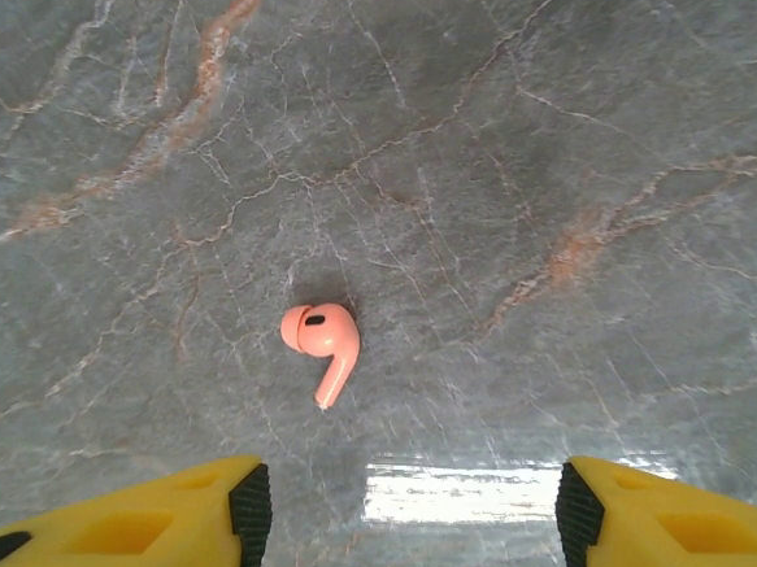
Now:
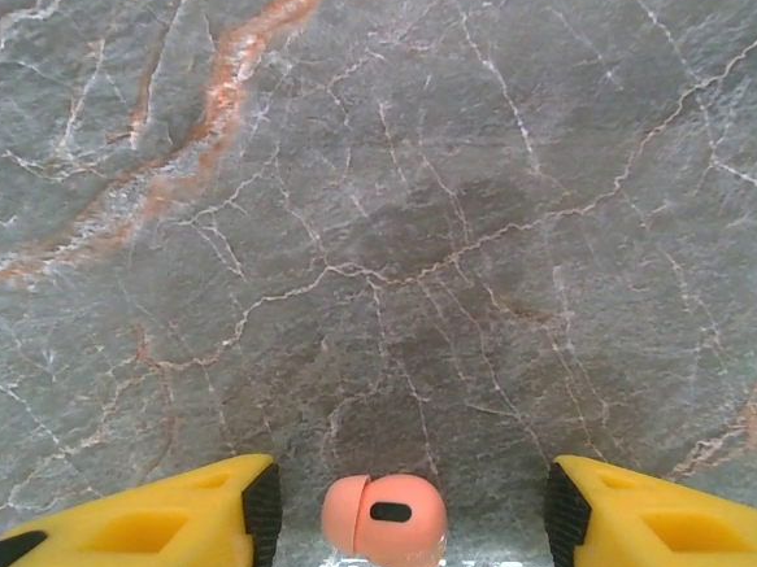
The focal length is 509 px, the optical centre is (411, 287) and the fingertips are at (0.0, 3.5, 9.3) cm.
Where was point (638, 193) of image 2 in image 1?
[469, 115]
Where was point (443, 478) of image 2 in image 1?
[359, 309]
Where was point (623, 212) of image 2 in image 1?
[461, 128]
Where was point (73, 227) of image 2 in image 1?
[129, 159]
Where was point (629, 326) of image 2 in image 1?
[469, 205]
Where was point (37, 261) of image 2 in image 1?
[111, 181]
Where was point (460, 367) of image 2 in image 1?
[363, 237]
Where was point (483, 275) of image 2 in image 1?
[373, 176]
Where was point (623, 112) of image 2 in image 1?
[457, 59]
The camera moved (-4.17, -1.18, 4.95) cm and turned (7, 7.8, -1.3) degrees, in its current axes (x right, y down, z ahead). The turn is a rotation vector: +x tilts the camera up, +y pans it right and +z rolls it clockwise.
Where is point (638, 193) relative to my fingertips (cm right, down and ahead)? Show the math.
Match in image 1: (469, 115)
Lens distortion: small
Without the rotation = (469, 115) rotated by (-7, -7.8, 1.3) degrees = (402, 183)
Parallax in x = 402 − 638 = -236 px
Pixels from centre = 402 − 411 = -9 px
Depth = (focal length × move right − pixels from centre × move ahead) ÷ parallax = (509 × (-4.17) − (-9) × 4.95) ÷ (-236) = (-2122.53 − (-44.55)) ÷ (-236) = -2077.98 ÷ (-236) = 8.8 cm
Right of the camera = (x − centre x) × depth ÷ focal length = (638 − 411) × 8.8 ÷ 509 = 3.9 cm
Down from the camera = (y − centre y) × depth ÷ focal length = (193 − 287) × 8.8 ÷ 509 = -1.6 cm
From the fingertips = (right, down, depth) − fingertips = (3.9, -1.6, 8.8) − (0.0, 3.5, 9.3) = (3.9, -5.1, -0.5) cm
Between the fingers? no
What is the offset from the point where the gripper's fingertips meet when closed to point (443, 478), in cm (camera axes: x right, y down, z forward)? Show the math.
Match in image 1: (359, 309)
Lens distortion: small
Without the rotation = (359, 309) rotated by (-7, -7.8, 1.3) degrees = (285, 371)
Parallax in x = 285 − 443 = -158 px
Pixels from centre = 285 − 411 = -126 px
Depth = (focal length × move right − pixels from centre × move ahead) ÷ parallax = (509 × (-4.17) − (-126) × 4.95) ÷ (-158) = (-2122.53 − (-623.7)) ÷ (-158) = -1498.83 ÷ (-158) = 9.5 cm
Right of the camera = (x − centre x) × depth ÷ focal length = (443 − 411) × 9.5 ÷ 509 = 0.6 cm
Down from the camera = (y − centre y) × depth ÷ focal length = (478 − 287) × 9.5 ÷ 509 = 3.6 cm
From the fingertips = (right, down, depth) − fingertips = (0.6, 3.6, 9.5) − (0.0, 3.5, 9.3) = (0.6, 0.1, 0.2) cm
Between the fingers? yes
